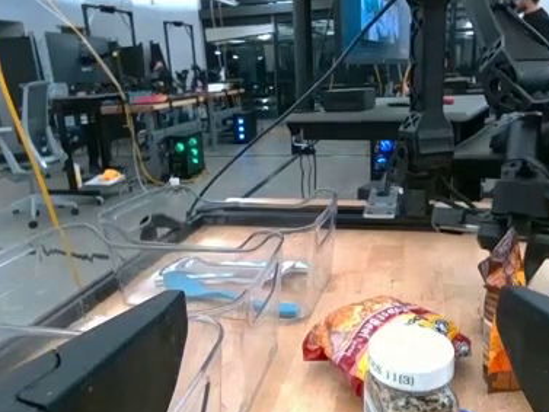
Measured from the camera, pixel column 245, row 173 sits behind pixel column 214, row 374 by four hundred forty-six centimetres.
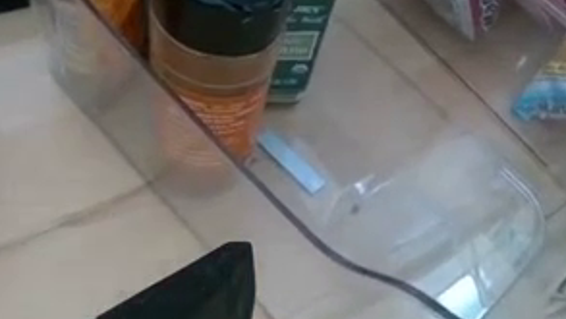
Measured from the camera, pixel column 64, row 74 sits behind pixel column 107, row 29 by seven centimetres.
